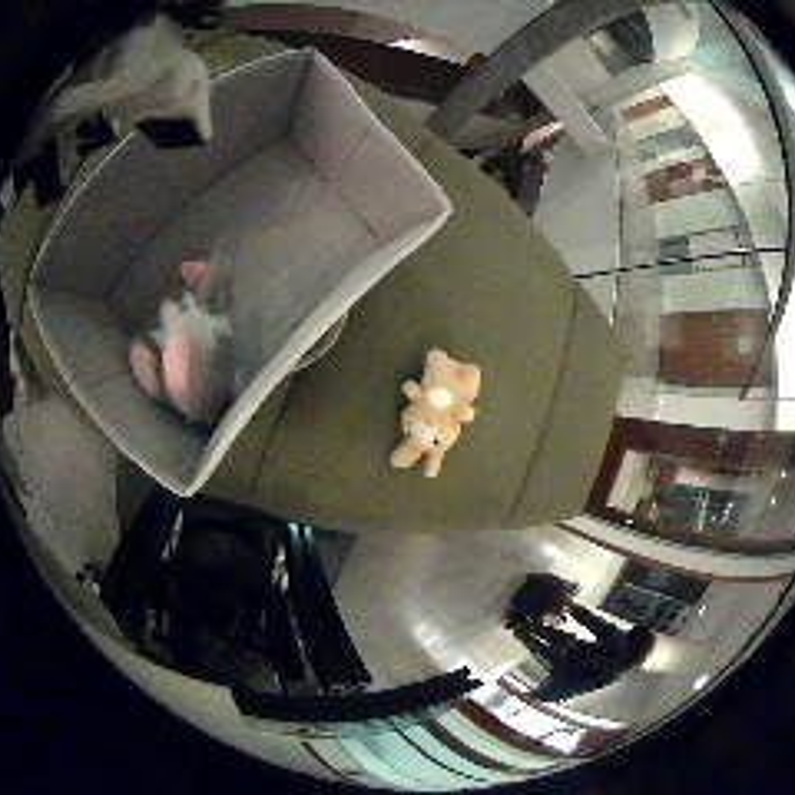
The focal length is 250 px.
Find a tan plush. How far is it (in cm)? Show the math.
Location: (438, 405)
Edge pixels: (405, 408), (471, 418)
Span in the image = sqrt((471 - 405)**2 + (418 - 408)**2) = 67 px
Actual span ~ 8.9 cm
Depth = focal length * actual span / span in the image = 250 * 8.9 / 67 = 33.2 cm
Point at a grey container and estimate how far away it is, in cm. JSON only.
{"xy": [313, 200], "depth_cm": 28.4}
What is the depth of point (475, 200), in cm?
45.0
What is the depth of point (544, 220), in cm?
344.6
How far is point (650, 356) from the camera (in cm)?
155.0
